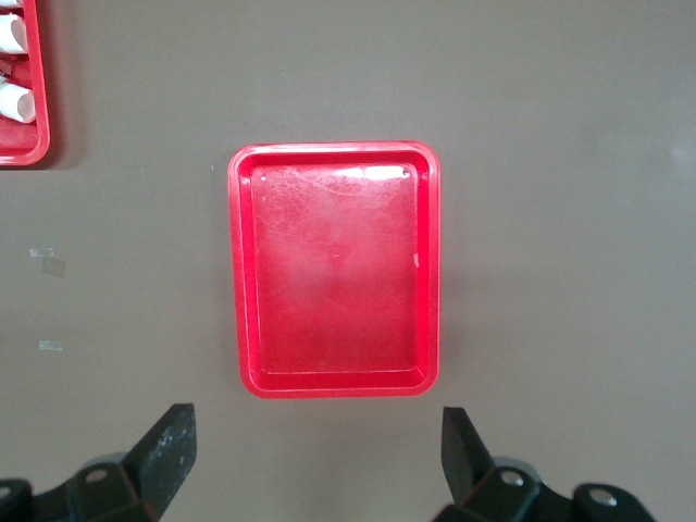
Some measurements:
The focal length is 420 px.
Query: What is the depth value of the tray located at 334,270? Give it in cm.
Result: 56.9 cm
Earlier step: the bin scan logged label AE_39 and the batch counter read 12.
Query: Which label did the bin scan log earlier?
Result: AE_39
Query: Where along the depth axis is the spot at 551,113, counting from the camera? Give it in cm.
Result: 54.3 cm
Query: Distance of the spot at 372,327 from the lens? Give it in cm.
Result: 57.9 cm
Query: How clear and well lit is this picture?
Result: Fairly sharp, with soft, even lighting
Query: Camera-to-spot at 337,378 range? Give it in cm.
Result: 57.7 cm
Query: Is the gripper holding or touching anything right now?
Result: No, its two jaws are open and aren't holding anything.
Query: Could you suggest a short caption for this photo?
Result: Red trays on a grey surface
